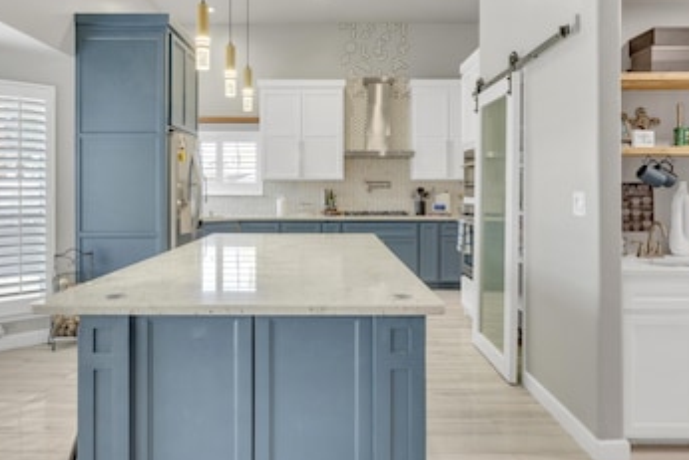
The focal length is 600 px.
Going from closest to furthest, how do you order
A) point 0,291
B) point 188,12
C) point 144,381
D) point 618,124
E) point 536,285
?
1. point 144,381
2. point 618,124
3. point 536,285
4. point 0,291
5. point 188,12

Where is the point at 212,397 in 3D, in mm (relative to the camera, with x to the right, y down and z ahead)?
(-412, 513, 1893)

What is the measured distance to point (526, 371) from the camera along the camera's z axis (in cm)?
381

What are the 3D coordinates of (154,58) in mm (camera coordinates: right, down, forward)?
(-1496, -1352, 4612)

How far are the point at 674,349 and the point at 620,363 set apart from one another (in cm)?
28

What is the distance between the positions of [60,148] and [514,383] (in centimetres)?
395

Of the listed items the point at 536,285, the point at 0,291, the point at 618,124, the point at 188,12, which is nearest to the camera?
the point at 618,124

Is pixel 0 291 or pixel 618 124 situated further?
pixel 0 291

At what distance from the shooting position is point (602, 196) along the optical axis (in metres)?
2.74

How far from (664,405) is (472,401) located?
41.4 inches

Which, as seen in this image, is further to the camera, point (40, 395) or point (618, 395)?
point (40, 395)

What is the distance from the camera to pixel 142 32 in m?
4.60

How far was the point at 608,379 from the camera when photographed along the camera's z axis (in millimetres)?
2805

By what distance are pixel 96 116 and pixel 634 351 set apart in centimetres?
402

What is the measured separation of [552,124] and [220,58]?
5.14 metres

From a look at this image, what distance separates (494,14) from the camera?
4.28 m

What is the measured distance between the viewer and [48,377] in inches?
158

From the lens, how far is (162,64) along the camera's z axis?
462cm

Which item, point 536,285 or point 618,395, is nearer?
point 618,395

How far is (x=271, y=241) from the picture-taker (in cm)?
344

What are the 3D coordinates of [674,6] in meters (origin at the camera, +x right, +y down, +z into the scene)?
(1.85, -1.26, 3.32)

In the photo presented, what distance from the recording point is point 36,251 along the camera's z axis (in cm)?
479

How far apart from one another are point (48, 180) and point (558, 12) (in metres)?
3.97
